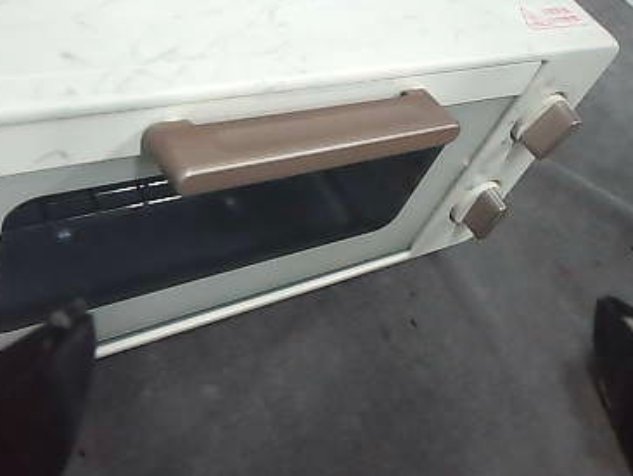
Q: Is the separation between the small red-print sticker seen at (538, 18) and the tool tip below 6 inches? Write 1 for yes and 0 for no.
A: 0
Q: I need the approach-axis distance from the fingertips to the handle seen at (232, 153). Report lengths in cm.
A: About 14.6 centimeters.
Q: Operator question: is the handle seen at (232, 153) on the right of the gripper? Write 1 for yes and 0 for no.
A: 0
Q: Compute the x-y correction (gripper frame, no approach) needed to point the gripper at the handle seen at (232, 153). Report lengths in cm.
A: Left: 4.0 centimeters and down: 2.9 centimeters.
